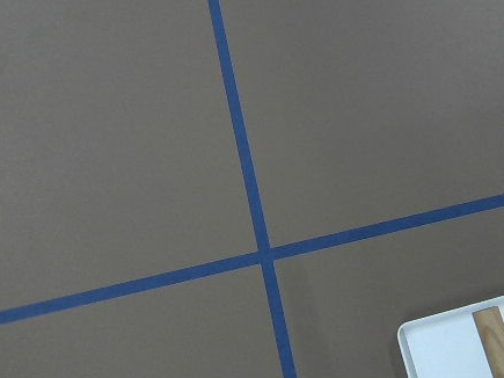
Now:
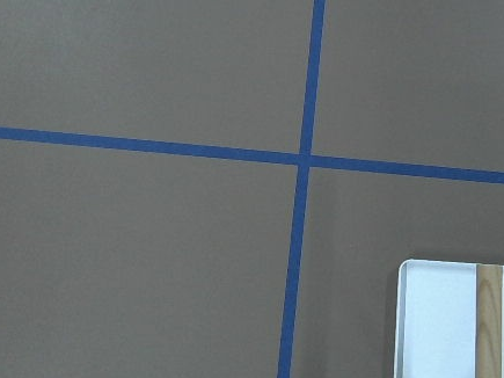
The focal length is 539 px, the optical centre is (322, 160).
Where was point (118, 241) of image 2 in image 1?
out of view
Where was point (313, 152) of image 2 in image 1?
[272, 244]
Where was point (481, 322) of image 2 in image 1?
[498, 374]
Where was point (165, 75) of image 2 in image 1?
[95, 216]
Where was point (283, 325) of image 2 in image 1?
out of view
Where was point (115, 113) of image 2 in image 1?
[52, 271]
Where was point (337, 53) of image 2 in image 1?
[265, 138]
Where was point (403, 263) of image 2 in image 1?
[400, 329]
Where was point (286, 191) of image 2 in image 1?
[257, 295]
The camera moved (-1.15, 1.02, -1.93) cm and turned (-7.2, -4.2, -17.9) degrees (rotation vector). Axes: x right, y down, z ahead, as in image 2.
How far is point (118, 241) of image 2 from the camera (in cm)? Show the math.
In image 1: out of view, so can't triangulate
Estimated depth ≈ 44.8 cm
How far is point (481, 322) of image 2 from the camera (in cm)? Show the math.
In image 1: (498, 374)
Lens distortion: small
Corrected for the turn = (498, 374) rotated by (7.2, 4.2, 17.9) degrees = (470, 351)
Parallax in y = 351 − 322 = 29 px
Pixels from centre = 351 − 160 = 191 px
Depth = (focal length × move down − pixels from centre × move ahead) / parallax = (539 × 1.02 − 191 × (-1.93)) / 29 = (549.78 − (-368.63)) / 29 = 918.41 / 29 = 31.7 cm
